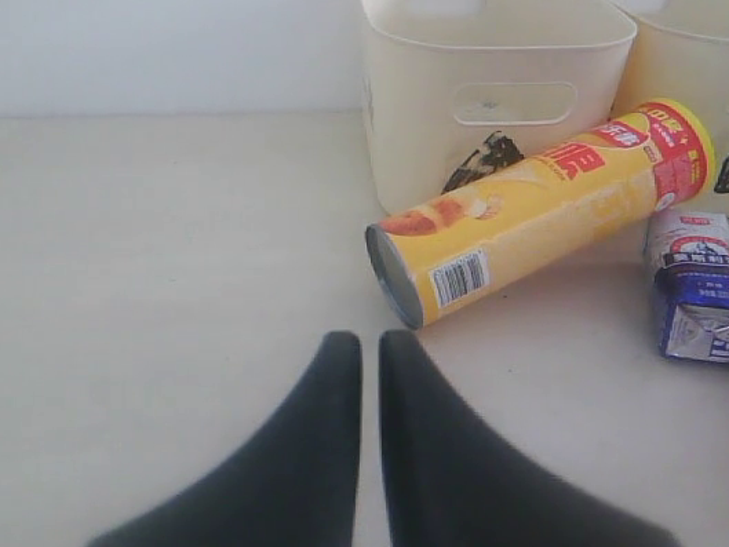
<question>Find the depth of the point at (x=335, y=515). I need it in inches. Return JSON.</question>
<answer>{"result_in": 2.5}</answer>
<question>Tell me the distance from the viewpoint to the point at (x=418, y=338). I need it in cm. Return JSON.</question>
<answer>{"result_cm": 40.6}</answer>
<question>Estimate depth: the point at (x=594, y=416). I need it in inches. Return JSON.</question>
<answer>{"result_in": 14.3}</answer>
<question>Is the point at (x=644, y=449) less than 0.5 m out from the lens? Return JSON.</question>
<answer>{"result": true}</answer>
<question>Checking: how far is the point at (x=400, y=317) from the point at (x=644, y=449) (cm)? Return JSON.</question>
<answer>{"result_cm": 14.5}</answer>
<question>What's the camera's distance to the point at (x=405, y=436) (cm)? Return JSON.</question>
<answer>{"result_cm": 8.2}</answer>
